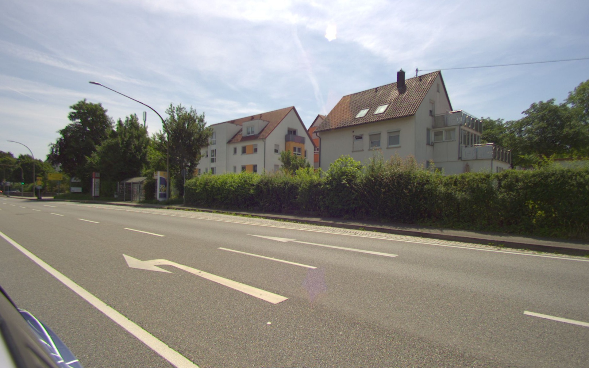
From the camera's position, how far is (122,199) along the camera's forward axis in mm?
37443

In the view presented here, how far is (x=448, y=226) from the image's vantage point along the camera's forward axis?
9.75 m

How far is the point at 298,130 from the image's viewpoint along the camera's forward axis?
47033 mm

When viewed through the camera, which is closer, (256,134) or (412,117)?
(412,117)

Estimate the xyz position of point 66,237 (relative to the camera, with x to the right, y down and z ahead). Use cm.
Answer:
(-699, 166, 958)

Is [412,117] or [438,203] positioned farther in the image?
[412,117]

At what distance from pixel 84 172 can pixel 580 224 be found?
5082 cm

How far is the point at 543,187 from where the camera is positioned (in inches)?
314

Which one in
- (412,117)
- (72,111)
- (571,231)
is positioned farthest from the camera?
(72,111)

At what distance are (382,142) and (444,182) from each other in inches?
686

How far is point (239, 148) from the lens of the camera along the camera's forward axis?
45373 millimetres

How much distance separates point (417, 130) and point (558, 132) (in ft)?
67.7

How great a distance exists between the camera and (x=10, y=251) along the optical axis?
24.3 feet

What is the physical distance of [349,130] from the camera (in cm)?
2989

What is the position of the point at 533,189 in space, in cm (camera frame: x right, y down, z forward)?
(671, 19, 845)

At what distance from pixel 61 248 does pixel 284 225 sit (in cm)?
700

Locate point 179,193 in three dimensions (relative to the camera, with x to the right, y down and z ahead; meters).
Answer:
(-10.99, 1.03, 30.49)

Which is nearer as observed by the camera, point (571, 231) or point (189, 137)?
point (571, 231)

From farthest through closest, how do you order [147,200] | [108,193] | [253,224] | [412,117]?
[108,193], [147,200], [412,117], [253,224]

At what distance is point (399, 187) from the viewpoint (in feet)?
36.4

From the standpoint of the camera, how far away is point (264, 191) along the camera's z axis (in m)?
17.6

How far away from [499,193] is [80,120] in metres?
52.3

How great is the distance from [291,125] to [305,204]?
1253 inches
